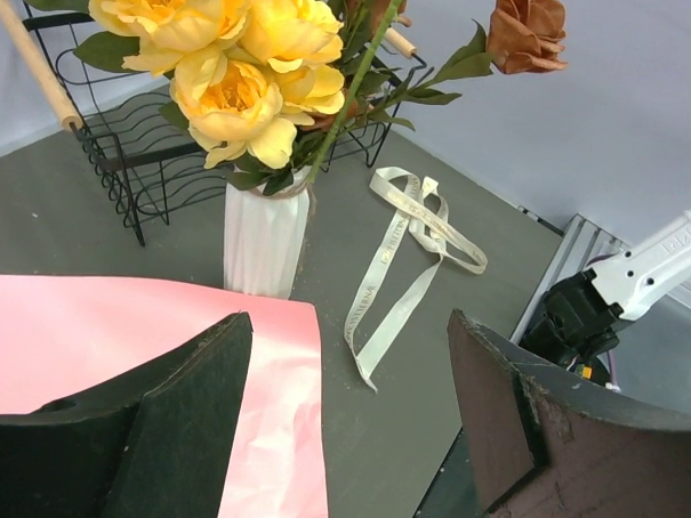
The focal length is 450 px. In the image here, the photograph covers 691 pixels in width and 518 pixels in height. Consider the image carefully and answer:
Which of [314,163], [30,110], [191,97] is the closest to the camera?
[191,97]

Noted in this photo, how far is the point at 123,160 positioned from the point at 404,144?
49.8cm

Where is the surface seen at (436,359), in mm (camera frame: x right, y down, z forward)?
(117, 130, 572)

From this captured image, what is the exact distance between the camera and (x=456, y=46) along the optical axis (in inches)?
28.65

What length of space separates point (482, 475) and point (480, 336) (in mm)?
34

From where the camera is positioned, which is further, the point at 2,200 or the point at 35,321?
the point at 2,200

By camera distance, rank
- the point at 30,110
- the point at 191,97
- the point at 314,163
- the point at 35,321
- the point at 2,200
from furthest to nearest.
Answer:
the point at 30,110, the point at 2,200, the point at 35,321, the point at 314,163, the point at 191,97

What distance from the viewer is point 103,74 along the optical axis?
67.8 centimetres

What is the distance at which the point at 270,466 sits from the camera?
17.90 inches

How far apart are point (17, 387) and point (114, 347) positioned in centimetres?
9.5

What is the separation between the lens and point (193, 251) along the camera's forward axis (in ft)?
1.935

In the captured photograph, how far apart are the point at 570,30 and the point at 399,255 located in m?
0.398

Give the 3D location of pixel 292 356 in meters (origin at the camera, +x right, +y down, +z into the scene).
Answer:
(-0.062, 0.116, 0.529)

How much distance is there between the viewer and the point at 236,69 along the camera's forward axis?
20.5cm

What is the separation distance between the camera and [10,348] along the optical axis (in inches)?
18.51

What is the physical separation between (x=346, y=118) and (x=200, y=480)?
27.0 centimetres

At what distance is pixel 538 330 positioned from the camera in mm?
574

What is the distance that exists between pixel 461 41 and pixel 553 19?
1.815ft

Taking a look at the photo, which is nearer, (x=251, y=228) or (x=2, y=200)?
(x=251, y=228)

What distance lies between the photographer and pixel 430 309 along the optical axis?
0.614 m

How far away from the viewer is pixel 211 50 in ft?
0.618

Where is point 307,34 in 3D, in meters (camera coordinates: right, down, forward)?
(-0.016, -0.098, 0.195)
